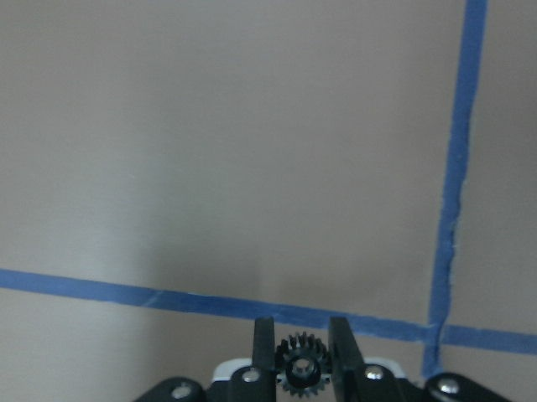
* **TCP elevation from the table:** 0.033 meters
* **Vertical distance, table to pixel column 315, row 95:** 0.000 meters
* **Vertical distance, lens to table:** 0.191 meters
